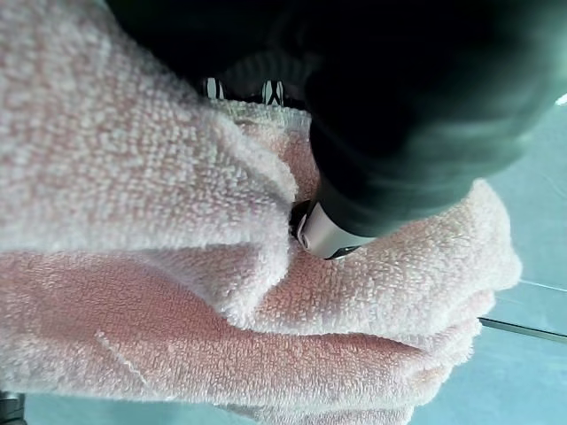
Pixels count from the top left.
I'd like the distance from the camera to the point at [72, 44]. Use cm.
7.0 centimetres or so.
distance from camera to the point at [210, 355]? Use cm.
I'd estimate 11.4 centimetres.
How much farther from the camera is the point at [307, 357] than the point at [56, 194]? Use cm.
by 4.6 centimetres
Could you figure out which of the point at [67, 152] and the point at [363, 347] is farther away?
The more distant is the point at [363, 347].
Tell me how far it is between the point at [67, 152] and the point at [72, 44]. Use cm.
The distance is about 2.7 centimetres.
